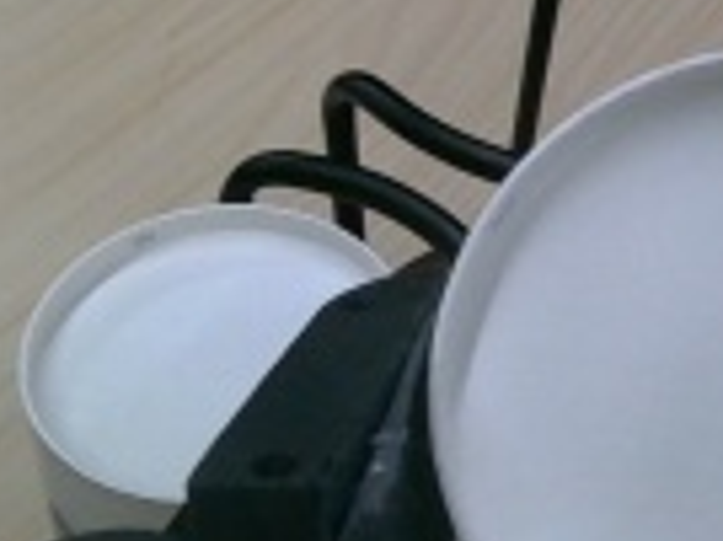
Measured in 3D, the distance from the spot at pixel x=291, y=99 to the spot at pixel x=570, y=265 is 13 inches.
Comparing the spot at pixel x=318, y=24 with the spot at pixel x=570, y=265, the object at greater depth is the spot at pixel x=318, y=24.
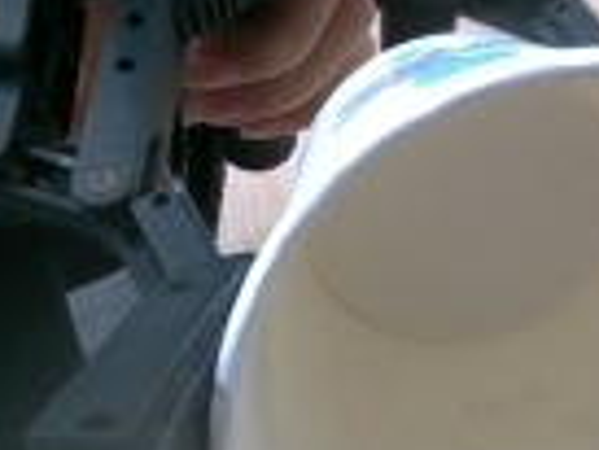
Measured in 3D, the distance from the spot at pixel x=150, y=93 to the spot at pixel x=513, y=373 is 3 inches.
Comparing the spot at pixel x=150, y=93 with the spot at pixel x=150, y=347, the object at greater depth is the spot at pixel x=150, y=93.
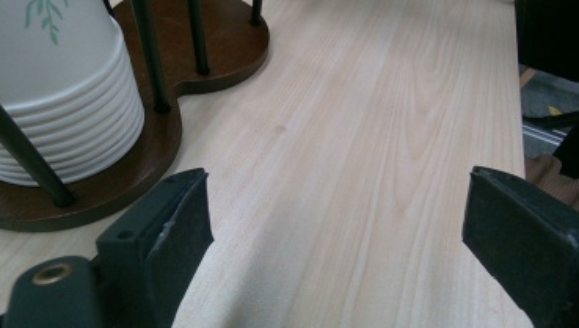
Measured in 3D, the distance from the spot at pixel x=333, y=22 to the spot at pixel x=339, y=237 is 7 inches.
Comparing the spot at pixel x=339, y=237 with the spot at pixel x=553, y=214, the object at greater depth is the spot at pixel x=339, y=237.
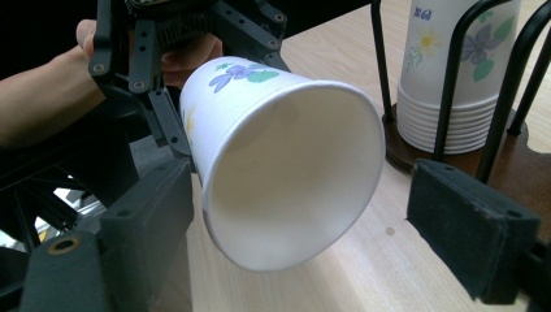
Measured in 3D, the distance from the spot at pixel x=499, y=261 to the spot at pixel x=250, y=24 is 6 inches.
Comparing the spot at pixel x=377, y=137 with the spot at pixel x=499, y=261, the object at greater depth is the spot at pixel x=377, y=137.
